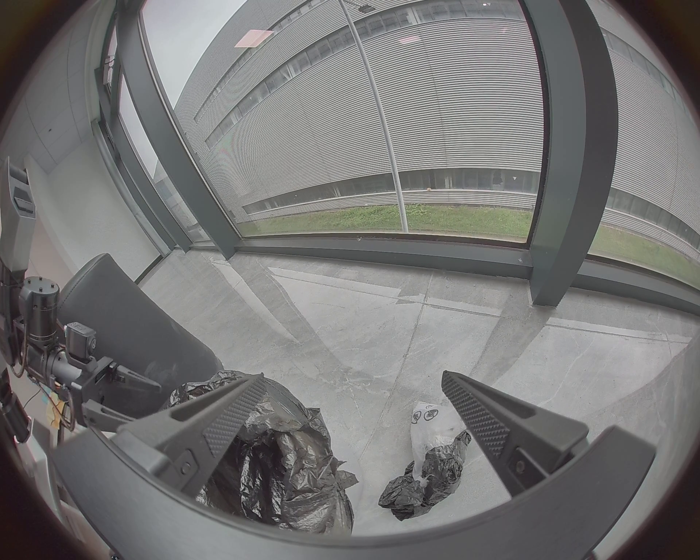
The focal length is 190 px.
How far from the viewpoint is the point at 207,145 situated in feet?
1.961

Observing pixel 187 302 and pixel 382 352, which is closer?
pixel 382 352

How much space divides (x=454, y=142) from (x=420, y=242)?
262mm

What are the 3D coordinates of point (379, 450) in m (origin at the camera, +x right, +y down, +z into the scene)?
(0.049, 0.274, 0.238)

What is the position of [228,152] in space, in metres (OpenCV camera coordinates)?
(-0.484, -0.513, 0.588)

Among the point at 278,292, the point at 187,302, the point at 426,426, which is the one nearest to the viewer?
the point at 426,426

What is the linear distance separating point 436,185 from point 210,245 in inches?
61.75

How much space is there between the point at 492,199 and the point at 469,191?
57mm

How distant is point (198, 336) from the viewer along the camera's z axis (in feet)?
1.948

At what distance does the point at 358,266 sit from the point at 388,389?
14.19 inches

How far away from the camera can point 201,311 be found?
2.328 feet

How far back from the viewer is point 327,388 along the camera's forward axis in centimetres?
34.3

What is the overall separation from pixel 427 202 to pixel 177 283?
166.7 cm

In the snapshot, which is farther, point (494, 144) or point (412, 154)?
point (412, 154)

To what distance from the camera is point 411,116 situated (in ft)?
1.022

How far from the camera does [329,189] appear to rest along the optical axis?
545 millimetres

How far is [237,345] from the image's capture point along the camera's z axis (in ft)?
1.633

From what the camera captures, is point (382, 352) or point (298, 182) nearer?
point (382, 352)

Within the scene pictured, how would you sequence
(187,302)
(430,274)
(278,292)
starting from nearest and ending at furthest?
1. (430,274)
2. (278,292)
3. (187,302)

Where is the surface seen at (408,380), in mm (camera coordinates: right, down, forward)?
(107, 178, 305)

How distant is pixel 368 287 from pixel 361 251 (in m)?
0.120

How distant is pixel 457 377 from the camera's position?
8.0cm

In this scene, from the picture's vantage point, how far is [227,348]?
1.641ft
